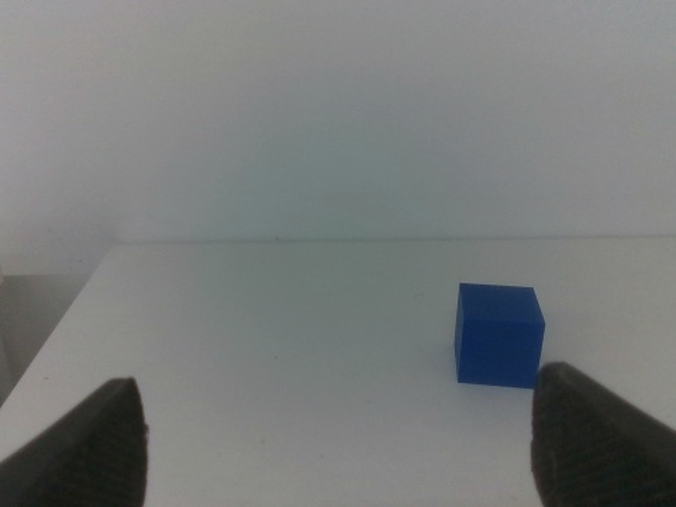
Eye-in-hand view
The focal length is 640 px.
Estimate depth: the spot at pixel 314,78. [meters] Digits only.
0.581
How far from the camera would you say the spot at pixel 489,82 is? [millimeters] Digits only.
585
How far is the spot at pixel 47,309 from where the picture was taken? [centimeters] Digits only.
67.5
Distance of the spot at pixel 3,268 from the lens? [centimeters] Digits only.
65.5
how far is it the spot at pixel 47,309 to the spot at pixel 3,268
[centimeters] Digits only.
6.0
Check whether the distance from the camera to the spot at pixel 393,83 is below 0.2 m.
nope
